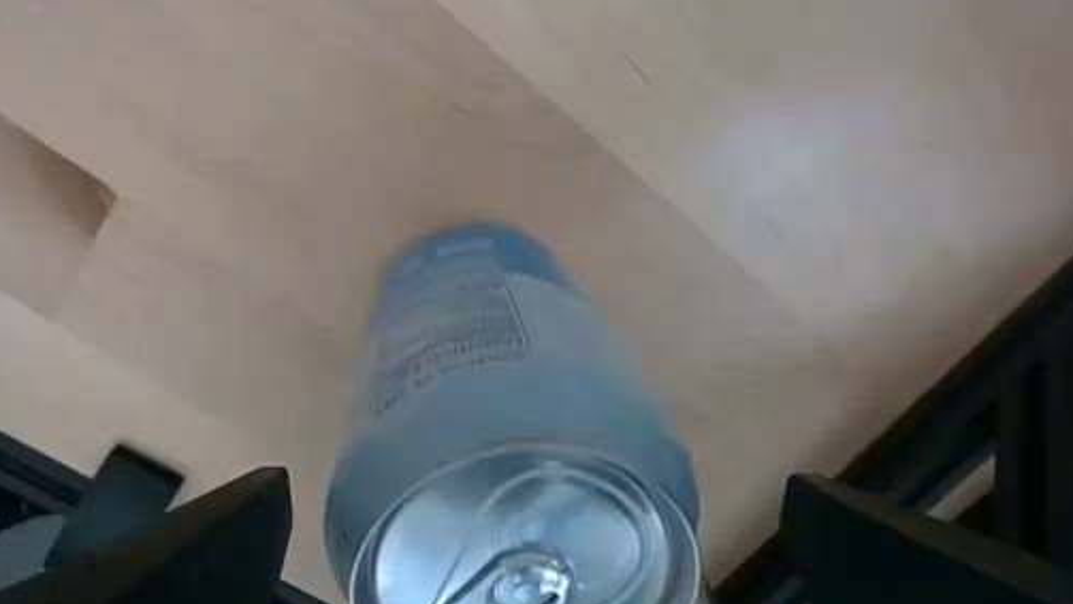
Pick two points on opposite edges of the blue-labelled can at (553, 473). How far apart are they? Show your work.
True span ≈ 5.8 cm
Edges: (331, 473), (694, 473)
Span in the image = 694 − 331 = 363 px
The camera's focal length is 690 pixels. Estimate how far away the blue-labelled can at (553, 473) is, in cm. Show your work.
Depth = focal length × true span / span in the image = 690 × 5.8 / 363 = 11.0 cm
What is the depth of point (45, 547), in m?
0.241
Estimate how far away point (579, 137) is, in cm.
19.9
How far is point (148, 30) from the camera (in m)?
0.180
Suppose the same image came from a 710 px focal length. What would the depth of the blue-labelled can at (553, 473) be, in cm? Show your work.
Depth = focal length × true span / span in the image = 710 × 5.8 / 363 = 11.3 cm
